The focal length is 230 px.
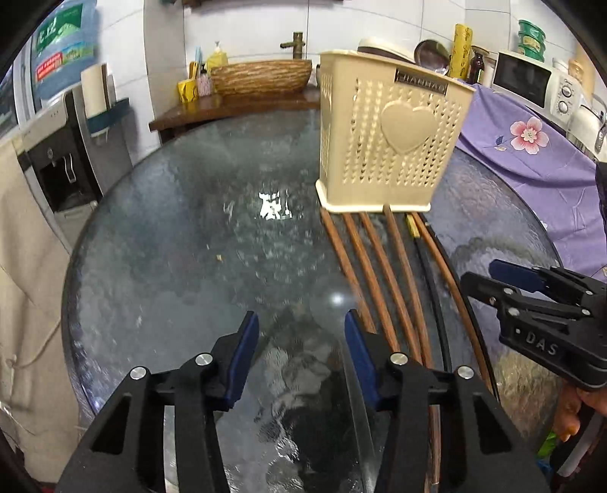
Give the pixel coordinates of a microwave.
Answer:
(531, 82)

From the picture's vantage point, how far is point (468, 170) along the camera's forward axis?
359mm

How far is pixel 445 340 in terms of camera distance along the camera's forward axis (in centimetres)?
14.3

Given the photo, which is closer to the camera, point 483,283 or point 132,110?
point 483,283

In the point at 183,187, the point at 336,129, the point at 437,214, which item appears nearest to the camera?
the point at 336,129

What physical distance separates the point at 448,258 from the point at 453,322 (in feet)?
0.234

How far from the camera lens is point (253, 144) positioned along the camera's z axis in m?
0.362

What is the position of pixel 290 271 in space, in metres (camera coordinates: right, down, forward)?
(-0.009, 0.013, 0.185)

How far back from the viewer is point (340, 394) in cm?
12.3

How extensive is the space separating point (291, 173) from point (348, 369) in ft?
0.796

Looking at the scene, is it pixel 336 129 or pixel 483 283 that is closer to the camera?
pixel 483 283

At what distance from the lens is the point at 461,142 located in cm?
58.0

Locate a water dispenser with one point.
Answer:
(57,152)

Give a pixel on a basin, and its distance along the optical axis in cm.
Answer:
(262,76), 57.1 cm

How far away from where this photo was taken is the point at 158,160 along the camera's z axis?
13.38 inches

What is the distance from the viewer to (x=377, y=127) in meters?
0.164

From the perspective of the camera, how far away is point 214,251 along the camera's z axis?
197 millimetres

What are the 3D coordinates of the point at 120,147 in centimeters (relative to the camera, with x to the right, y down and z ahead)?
(-70.5, -41.6, 61.8)

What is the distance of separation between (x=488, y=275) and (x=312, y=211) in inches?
7.94

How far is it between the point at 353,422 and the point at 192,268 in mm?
169
